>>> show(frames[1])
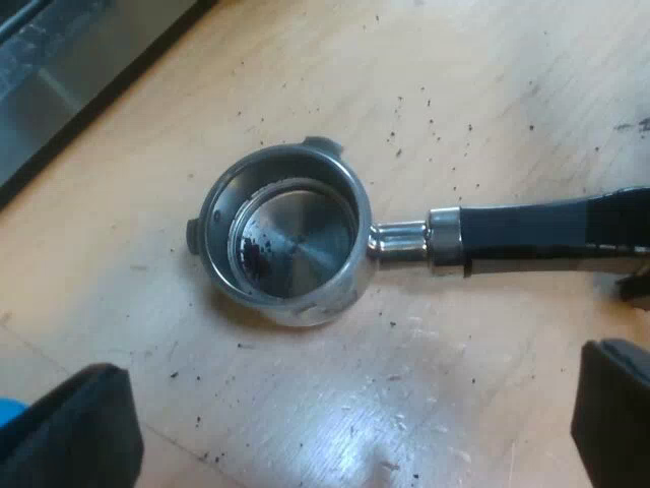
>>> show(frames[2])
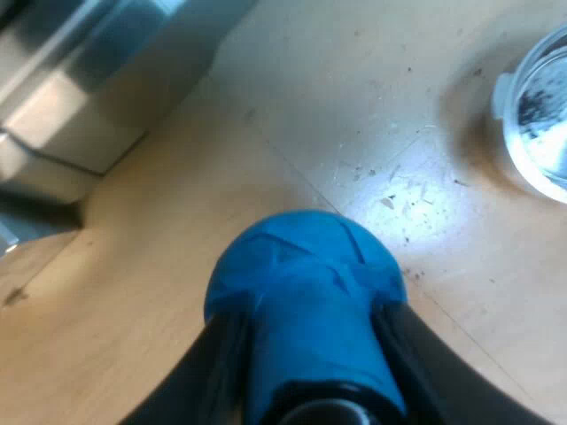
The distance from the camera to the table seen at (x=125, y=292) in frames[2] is 21.1 cm.
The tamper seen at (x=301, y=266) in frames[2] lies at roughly 10.8 cm from the camera.
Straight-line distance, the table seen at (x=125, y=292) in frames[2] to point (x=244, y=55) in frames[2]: 10.2 cm.
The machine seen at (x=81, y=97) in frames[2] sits 15.3 cm from the camera.
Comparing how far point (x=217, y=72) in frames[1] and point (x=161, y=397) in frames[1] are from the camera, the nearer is point (x=161, y=397) in frames[1].
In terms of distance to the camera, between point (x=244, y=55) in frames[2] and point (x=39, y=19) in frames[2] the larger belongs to point (x=244, y=55) in frames[2].
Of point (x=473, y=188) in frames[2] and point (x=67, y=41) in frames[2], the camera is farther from point (x=473, y=188) in frames[2].
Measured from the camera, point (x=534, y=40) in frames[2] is 19.6 cm away.
